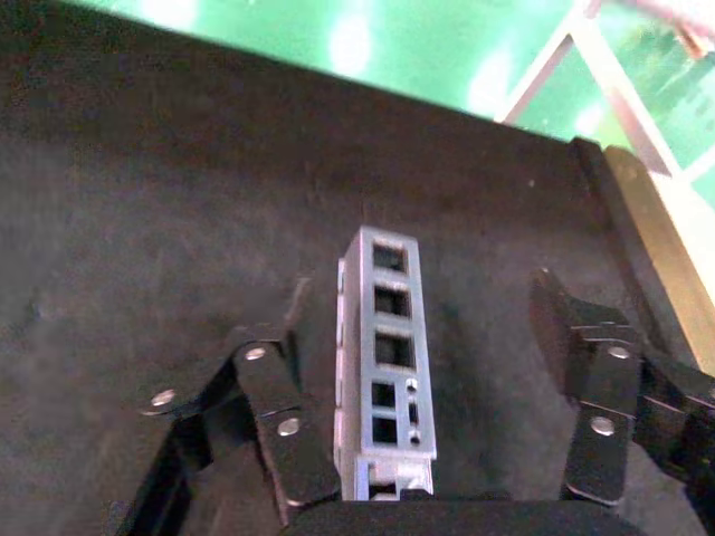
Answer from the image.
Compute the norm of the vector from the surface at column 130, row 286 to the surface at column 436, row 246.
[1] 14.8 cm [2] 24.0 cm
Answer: 1
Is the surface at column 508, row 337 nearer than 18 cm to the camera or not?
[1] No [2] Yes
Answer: 1
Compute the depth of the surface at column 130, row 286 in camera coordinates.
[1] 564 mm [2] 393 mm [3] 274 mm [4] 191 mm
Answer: 4
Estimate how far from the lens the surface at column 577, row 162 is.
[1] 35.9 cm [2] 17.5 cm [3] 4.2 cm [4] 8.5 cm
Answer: 1
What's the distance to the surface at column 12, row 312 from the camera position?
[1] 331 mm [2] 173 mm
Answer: 2
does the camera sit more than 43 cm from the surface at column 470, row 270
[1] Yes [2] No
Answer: 2
